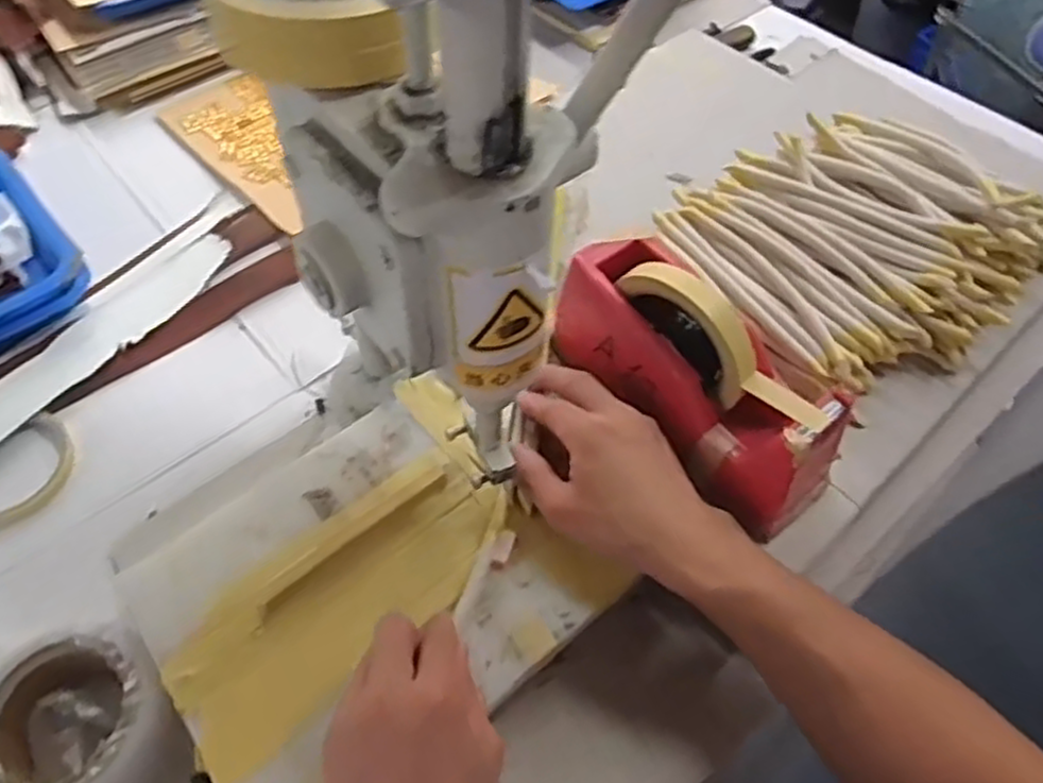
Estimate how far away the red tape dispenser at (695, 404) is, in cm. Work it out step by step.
Edge pixels: (567, 271), (823, 486)
Actual size ≈ 21.5 cm
Size in pixels = √((823 − 567)² + (486 − 271)²) = 334 px
Focal length ≈ 780 px
Depth = focal length × actual size / size in pixels = 780 × 21.5 / 334 = 50.2 cm
